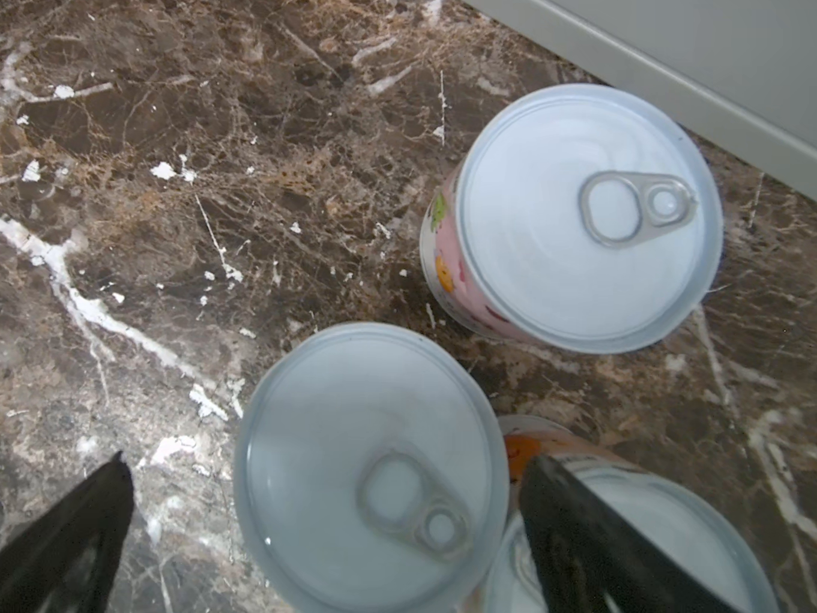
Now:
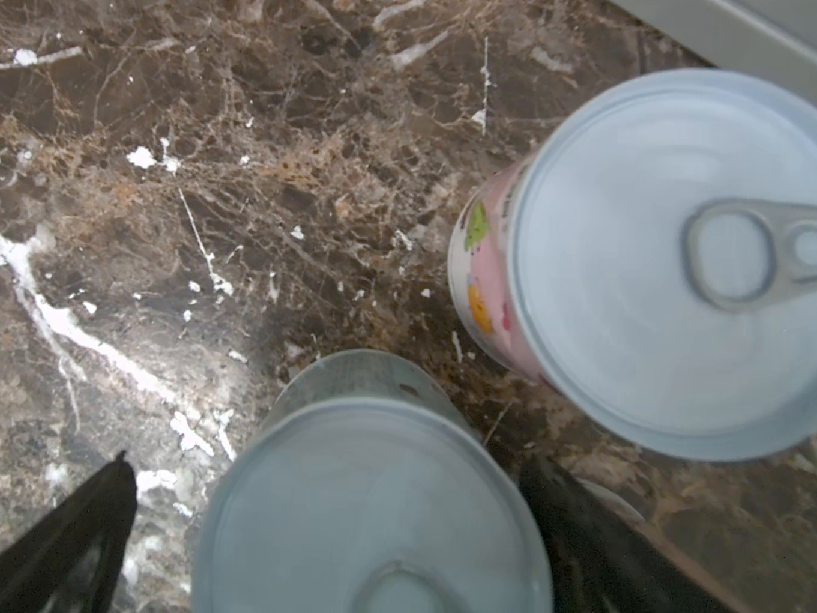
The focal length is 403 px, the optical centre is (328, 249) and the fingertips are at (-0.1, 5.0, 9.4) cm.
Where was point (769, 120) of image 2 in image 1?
[630, 117]
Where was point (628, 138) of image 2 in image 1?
[536, 132]
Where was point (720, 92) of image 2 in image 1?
[596, 99]
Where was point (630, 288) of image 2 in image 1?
[546, 239]
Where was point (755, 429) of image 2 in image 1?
[637, 331]
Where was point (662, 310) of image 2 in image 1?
[570, 252]
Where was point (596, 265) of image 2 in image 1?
[522, 224]
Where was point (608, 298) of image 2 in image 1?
[533, 247]
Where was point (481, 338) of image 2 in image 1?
[447, 303]
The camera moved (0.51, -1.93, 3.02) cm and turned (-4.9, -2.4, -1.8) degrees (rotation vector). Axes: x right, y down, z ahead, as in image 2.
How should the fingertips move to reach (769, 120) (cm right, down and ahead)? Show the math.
Match in image 1: (630, 117)
Lens distortion: small
With the camera's turn undone = (630, 117) rotated by (4.9, 2.4, 1.8) degrees = (673, 83)
Shift in x = 673 − 769 = -96 px
Pixels from centre = 673 − 328 = 345 px
Depth = (focal length × move right − pixels from centre × move ahead) / shift = (403 × 0.51 − 345 × 3.02) / (-96) = (205.53 − 1041.9) / (-96) = -836.37 / (-96) = 8.7 cm
Right of the camera ≈ 9.5 cm
Down from the camera ≈ -2.6 cm
From the fingertips = (right, down, depth) − fingertips = (9.5, -2.6, 8.7) − (-0.1, 5.0, 9.4) = (9.6, -7.6, -0.7) cm
Between the fingers? no
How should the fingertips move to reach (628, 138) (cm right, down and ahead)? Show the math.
Match in image 1: (536, 132)
Lens distortion: small
With the camera's turn undone = (536, 132) rotated by (4.9, 2.4, 1.8) degrees = (569, 98)
Shift in x = 569 − 628 = -59 px
Pixels from centre = 569 − 328 = 241 px
Depth = (focal length × move right − pixels from centre × move ahead) / shift = (403 × 0.51 − 241 × 3.02) / (-59) = (205.53 − 727.82) / (-59) = -522.29 / (-59) = 8.9 cm
Right of the camera = (x − centre x) × depth / focal length = (628 − 328) × 8.9 / 403 = 6.6 cm
Down from the camera = (y − centre y) × depth / focal length = (138 − 249) × 8.9 / 403 = -2.5 cm
From the fingertips = (right, down, depth) − fingertips = (6.6, -2.5, 8.9) − (-0.1, 5.0, 9.4) = (6.7, -7.5, -0.5) cm
Between the fingers? no
